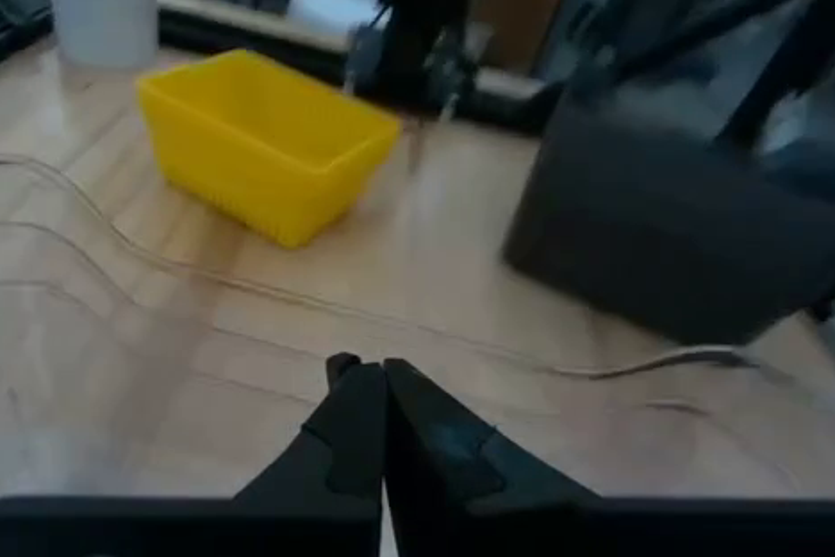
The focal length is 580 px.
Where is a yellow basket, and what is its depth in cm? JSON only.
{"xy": [250, 108], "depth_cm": 46.1}
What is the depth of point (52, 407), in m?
0.26
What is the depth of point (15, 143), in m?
0.42
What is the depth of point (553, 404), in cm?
32.5
